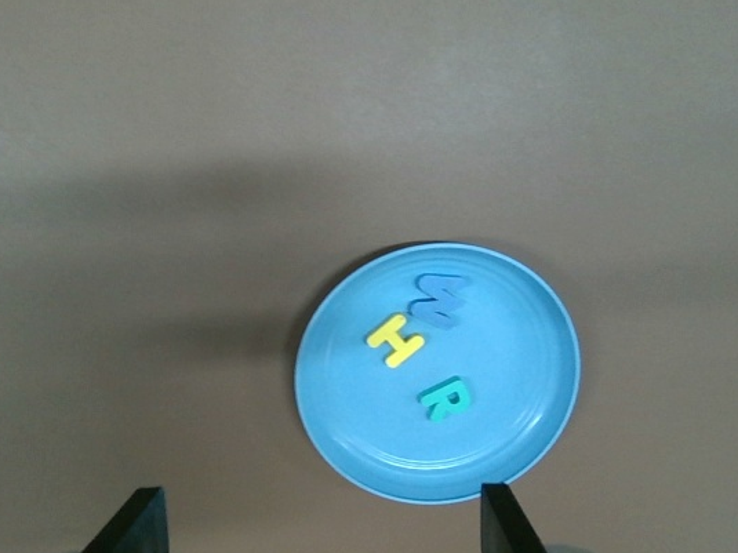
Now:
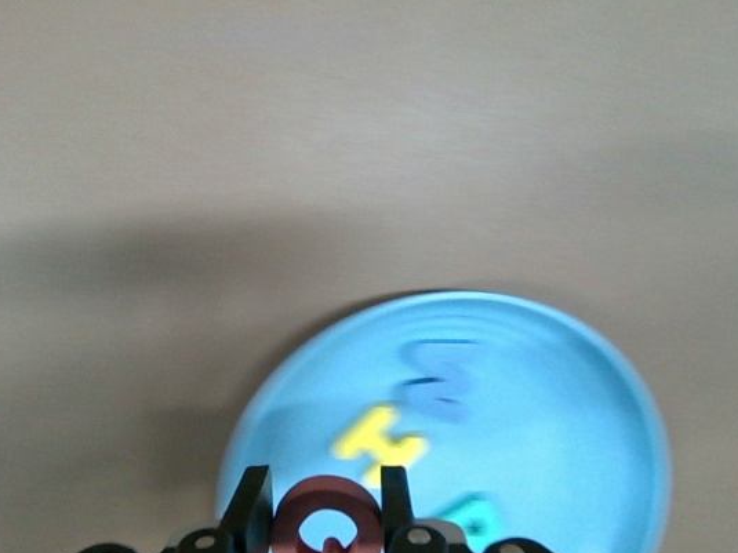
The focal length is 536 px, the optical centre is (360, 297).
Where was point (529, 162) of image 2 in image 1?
[505, 159]
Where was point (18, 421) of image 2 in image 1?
[169, 312]
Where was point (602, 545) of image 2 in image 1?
[539, 411]
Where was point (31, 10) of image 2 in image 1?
[189, 53]
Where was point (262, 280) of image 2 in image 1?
[326, 230]
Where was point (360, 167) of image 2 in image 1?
[392, 159]
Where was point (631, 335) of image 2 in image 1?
[569, 278]
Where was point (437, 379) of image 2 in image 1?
[436, 299]
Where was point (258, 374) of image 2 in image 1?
[320, 290]
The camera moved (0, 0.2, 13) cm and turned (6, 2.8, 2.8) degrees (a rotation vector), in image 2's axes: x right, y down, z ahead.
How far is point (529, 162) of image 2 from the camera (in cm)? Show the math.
Match in image 1: (505, 159)
Lens distortion: small
With the camera's turn undone = (505, 159) rotated by (-6, -2.8, -2.8) degrees = (469, 213)
Shift in x = 469 - 529 = -60 px
Pixels from centre = 469 - 360 = 109 px
Depth = (focal length · move right - pixels from centre · move ahead) / shift = (536 · 0 - 109 · 13) / (-60) = (0 - 1417) / (-60) = -1417 / (-60) = 23.6 cm
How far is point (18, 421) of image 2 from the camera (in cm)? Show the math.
Match in image 1: (169, 312)
Lens distortion: small
With the camera's turn undone = (169, 312) rotated by (-6, -2.8, -2.8) degrees = (139, 380)
Shift in x = 139 - 18 = 121 px
Pixels from centre = 139 - 360 = -221 px
Depth = (focal length · move right - pixels from centre · move ahead) / shift = (536 · 0 - (-221) · 13) / 121 = (0 - (-2873)) / 121 = 2873 / 121 = 23.7 cm
